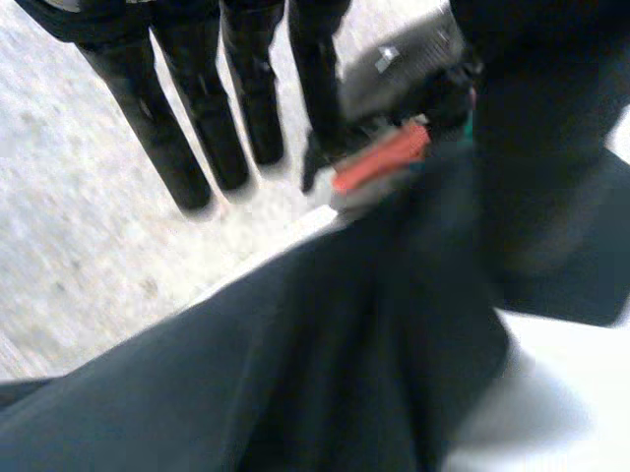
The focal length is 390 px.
<question>Assess if point (8, 215) is at a larger distance from the camera than point (355, 43). Answer yes or no.</question>
<answer>No</answer>
<question>Tell me the distance between point (140, 239) and point (52, 201). Use inches. Number only.</question>
<answer>5.7</answer>
<question>Which object, point (287, 219) or point (43, 186), has more distance to the camera?</question>
<answer>point (287, 219)</answer>
<question>Judging from the image, how far is point (90, 236) from point (287, 219)? Use inches. Number only.</question>
<answer>16.7</answer>
<question>In this picture, how far from the camera is point (140, 239)? Use inches. Number only.</question>
<answer>27.2</answer>
<question>What's the as-the-crow-flies distance from point (8, 215) to point (43, 186)? Use inches. Number only.</question>
<answer>2.6</answer>
